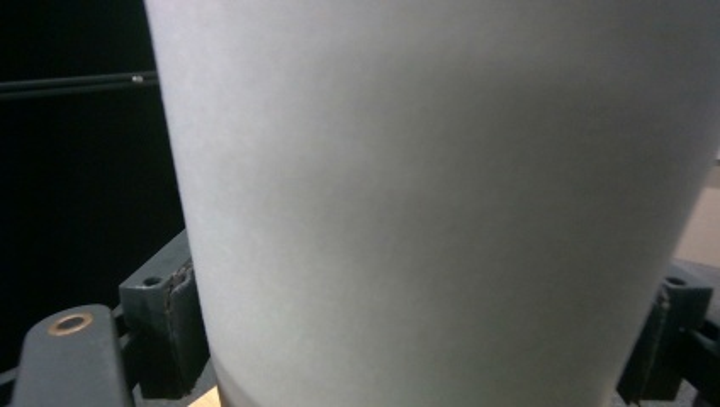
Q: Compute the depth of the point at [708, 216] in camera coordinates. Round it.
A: 45 in
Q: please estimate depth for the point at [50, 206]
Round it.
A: 41 in
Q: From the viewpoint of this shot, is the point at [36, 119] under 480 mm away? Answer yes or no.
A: no
